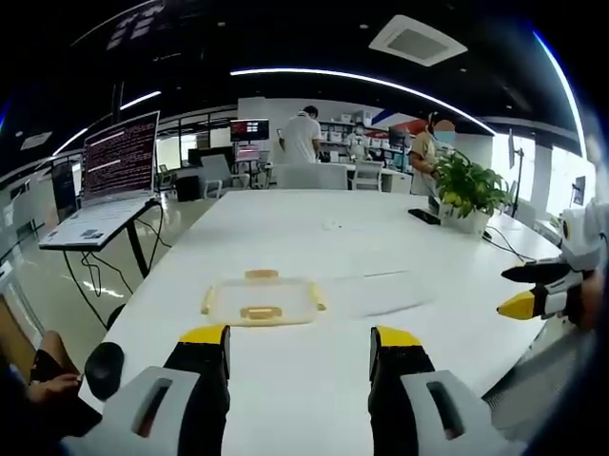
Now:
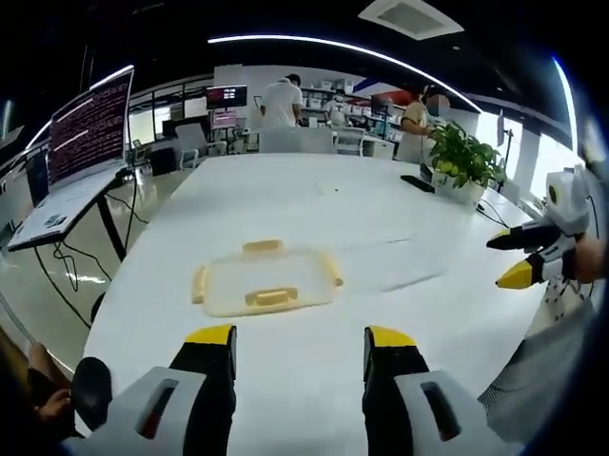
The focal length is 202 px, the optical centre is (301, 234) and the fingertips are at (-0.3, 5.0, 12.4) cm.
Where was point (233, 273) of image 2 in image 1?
[235, 294]
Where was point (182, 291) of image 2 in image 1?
[193, 303]
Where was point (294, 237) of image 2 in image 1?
[292, 267]
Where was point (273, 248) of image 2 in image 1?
[269, 276]
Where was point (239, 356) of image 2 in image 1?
[232, 359]
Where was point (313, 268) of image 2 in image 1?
[299, 294]
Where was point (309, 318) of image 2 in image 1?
[294, 334]
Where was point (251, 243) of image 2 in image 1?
[253, 271]
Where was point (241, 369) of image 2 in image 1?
[234, 371]
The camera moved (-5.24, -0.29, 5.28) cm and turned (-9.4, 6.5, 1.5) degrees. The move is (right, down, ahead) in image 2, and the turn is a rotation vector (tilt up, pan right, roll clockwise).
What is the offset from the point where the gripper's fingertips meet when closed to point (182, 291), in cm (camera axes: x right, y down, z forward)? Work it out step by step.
In image 1: (193, 303)
Lens distortion: too large to triangulate
Estimated depth ≈ 23.8 cm
Right of the camera ≈ -16.6 cm
Down from the camera ≈ 7.9 cm
Offset = (right, down, depth) − fingertips = (-16.6, 7.9, 23.8) − (-0.3, 5.0, 12.4) = (-16.3, 2.9, 11.4) cm
If I closed now, would that point be between the fingertips? no
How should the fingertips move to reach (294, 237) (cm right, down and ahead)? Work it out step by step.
In image 1: (292, 267)
Lens distortion: small
Corrected for the turn = (292, 267) rotated by (9.4, -6.5, -1.5) degrees = (269, 234)
Disparity in x = 269 − 294 = -25 px
Pixels from centre = 269 − 301 = -32 px
Depth = (focal length × move right − pixels from centre × move ahead) / disparity = (202 × (-5.24) − (-32) × 5.28) / (-25) = (-1058.48 − (-168.96)) / (-25) = -889.52 / (-25) = 35.6 cm
Right of the camera = (x − centre x) × depth / focal length = (294 − 301) × 35.6 / 202 = -1.2 cm
Down from the camera = (y − centre y) × depth / focal length = (237 − 234) × 35.6 / 202 = 0.5 cm
Offset = (right, down, depth) − fingertips = (-1.2, 0.5, 35.6) − (-0.3, 5.0, 12.4) = (-0.9, -4.5, 23.2) cm
If I closed now, would that point be between the fingertips? no
